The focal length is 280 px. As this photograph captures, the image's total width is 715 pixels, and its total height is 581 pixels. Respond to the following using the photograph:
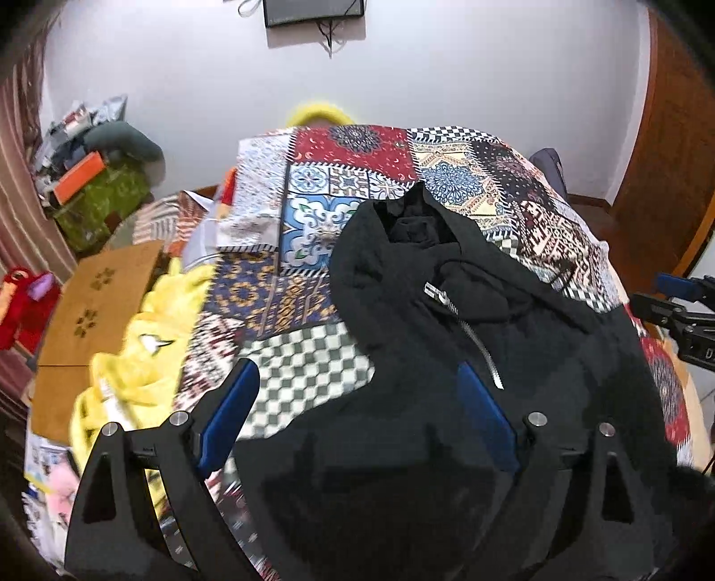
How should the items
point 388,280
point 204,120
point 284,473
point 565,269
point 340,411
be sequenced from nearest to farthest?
1. point 284,473
2. point 340,411
3. point 388,280
4. point 565,269
5. point 204,120

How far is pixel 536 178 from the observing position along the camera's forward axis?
505 mm

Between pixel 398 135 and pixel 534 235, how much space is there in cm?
36.3

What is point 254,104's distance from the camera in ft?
3.237

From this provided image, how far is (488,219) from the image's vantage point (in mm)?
407

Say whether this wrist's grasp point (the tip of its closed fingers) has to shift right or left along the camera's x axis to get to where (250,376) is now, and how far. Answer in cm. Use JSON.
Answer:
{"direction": "left", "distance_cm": 4.3}

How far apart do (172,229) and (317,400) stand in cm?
70.9

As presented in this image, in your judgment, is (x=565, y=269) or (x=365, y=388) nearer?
(x=365, y=388)

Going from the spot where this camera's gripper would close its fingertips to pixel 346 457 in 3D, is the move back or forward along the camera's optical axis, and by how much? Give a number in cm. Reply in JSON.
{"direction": "forward", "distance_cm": 6.4}

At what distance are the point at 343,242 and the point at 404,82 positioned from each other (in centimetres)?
108.2

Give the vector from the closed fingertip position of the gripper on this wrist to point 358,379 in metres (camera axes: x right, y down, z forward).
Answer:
(0.000, 0.064, 0.157)

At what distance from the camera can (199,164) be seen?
1.160 metres

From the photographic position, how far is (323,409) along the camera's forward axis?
0.231m

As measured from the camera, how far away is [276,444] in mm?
207

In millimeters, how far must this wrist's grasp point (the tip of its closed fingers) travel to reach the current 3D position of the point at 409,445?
123

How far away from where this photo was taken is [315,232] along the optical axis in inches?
15.10

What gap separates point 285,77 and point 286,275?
1.056 meters

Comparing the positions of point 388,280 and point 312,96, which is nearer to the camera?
point 388,280

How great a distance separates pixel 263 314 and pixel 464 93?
131.8 centimetres

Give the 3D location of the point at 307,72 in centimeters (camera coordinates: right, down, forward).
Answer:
(-22.1, -93.9, 90.8)

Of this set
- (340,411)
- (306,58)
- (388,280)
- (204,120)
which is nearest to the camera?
(340,411)

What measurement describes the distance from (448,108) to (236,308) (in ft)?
4.235

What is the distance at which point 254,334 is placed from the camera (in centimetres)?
34.3

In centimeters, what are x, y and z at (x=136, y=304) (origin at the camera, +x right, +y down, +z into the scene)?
(-43.6, 3.2, 41.1)

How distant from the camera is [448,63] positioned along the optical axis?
2.904 feet

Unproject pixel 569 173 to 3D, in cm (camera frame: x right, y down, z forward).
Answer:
(139.4, -76.0, 130.5)
